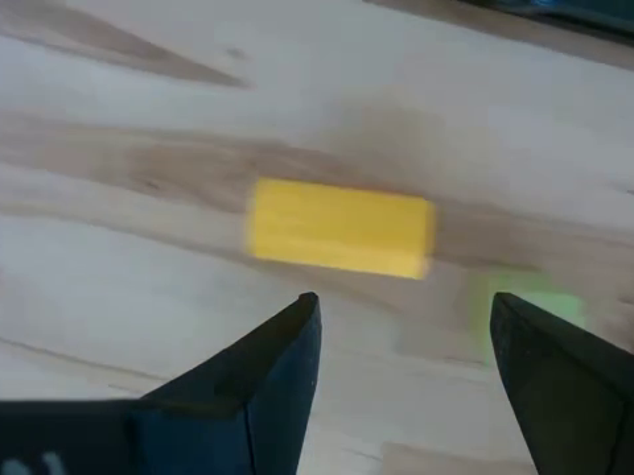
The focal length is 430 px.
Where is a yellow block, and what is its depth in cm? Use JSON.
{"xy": [341, 227], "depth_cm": 14.3}
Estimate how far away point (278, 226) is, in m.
0.143
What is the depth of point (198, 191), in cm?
16.6
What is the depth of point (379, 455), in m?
0.192
